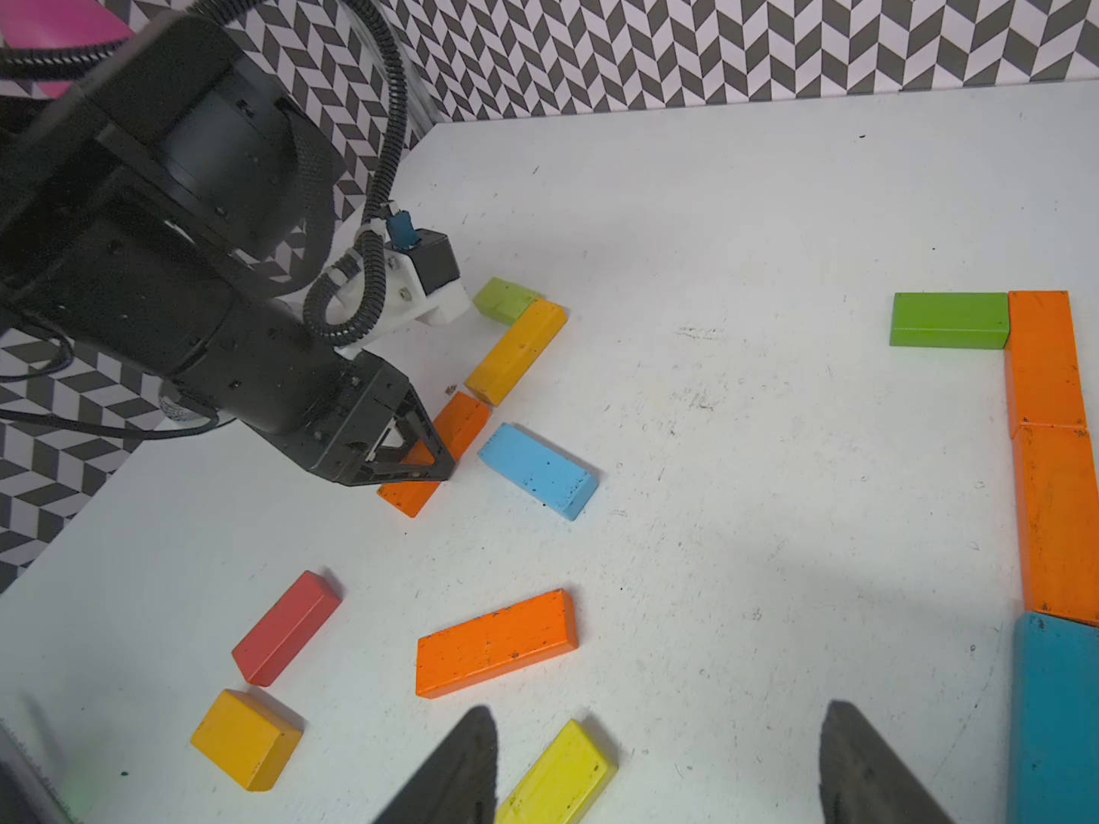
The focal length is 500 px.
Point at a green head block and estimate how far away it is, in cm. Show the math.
Location: (948, 318)
Edge pixels: (950, 292), (950, 348)
Size in pixels = 348 - 292 = 56 px
Physical size ~ 3.2 cm
Distance from the camera = focal length * physical size / size in pixels = 500 * 3.2 / 56 = 28.6 cm
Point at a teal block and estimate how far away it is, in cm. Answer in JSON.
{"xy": [1062, 739], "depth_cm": 18.6}
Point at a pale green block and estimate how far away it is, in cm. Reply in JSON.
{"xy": [504, 299], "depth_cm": 43.1}
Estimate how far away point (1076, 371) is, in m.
0.26
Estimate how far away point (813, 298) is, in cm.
34.7
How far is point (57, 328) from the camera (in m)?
0.19
